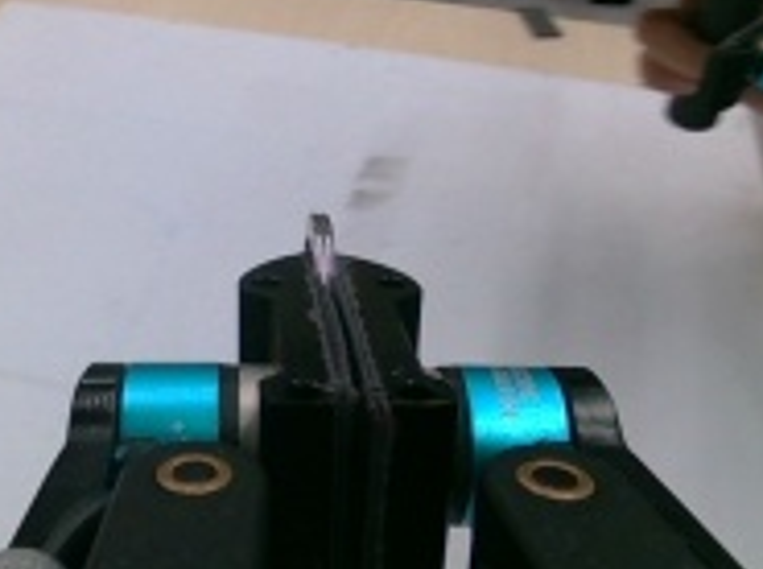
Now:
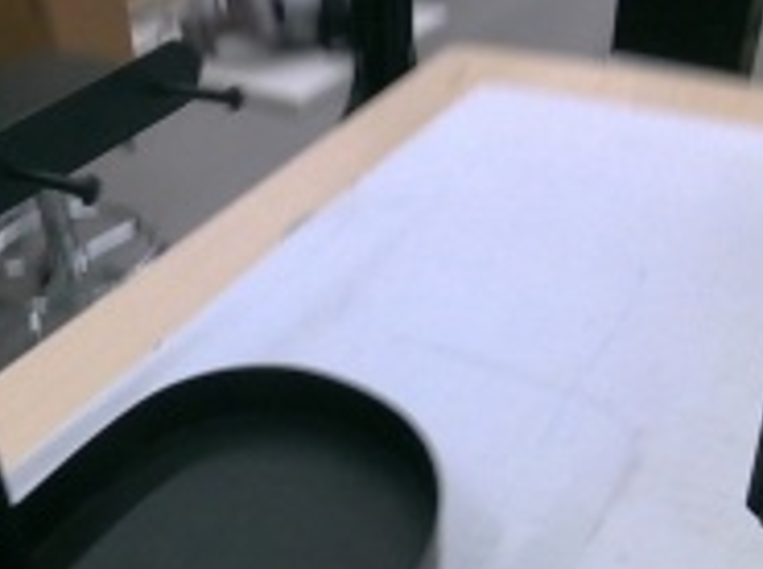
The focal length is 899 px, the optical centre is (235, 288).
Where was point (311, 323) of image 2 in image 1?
out of view
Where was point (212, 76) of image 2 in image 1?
out of view
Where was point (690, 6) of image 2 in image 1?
out of view
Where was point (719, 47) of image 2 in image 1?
out of view
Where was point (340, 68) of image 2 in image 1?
out of view
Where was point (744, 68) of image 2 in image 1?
out of view
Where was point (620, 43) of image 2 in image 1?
out of view
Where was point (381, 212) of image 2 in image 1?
out of view
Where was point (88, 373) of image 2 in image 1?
out of view
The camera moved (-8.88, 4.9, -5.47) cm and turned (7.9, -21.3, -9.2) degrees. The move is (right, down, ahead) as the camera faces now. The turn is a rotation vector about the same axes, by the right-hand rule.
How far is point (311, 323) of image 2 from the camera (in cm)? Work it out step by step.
Same point in image 1: out of view, so can't triangulate
Depth by eye ≈ 49.8 cm
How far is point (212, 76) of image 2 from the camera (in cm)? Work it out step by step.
Same point in image 1: out of view, so can't triangulate
Depth by eye ≈ 240.8 cm
